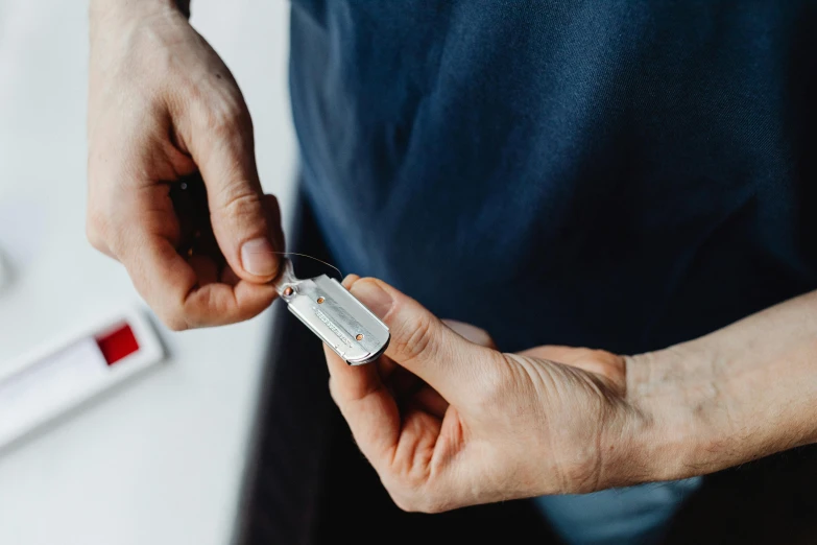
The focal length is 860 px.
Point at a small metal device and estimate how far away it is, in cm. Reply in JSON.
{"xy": [334, 315], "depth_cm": 32.7}
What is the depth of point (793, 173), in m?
0.335
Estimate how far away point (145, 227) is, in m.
0.363
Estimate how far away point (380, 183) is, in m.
0.423
